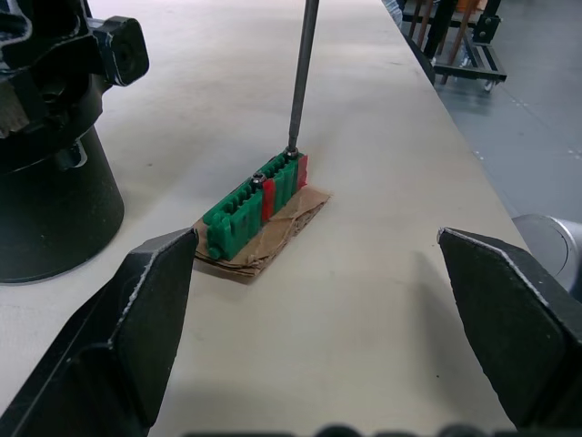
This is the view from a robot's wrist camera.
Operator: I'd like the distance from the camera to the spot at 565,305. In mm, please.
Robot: about 62 millimeters
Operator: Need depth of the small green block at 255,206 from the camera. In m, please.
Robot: about 0.109 meters
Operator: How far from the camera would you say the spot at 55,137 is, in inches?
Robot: about 3.1 inches
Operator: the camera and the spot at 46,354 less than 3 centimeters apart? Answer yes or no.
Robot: no
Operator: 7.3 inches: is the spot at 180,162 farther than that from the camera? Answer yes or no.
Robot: no
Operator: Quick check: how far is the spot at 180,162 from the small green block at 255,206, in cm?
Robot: about 5.1 centimeters
